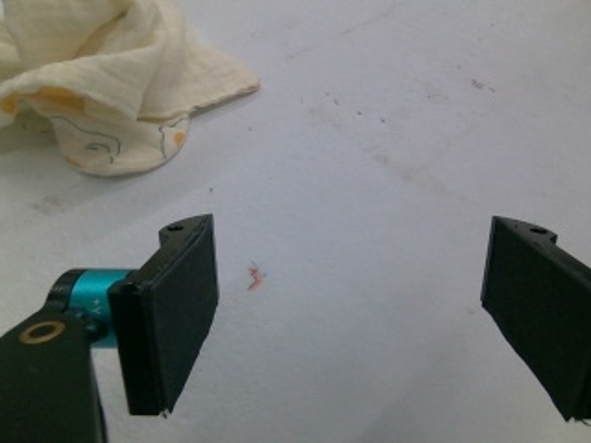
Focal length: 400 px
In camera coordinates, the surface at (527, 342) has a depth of 3 inches.
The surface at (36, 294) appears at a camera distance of 6 inches.
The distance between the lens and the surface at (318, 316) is 6 inches.
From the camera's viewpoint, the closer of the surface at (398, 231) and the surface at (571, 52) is the surface at (398, 231).
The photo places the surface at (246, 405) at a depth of 5 inches.
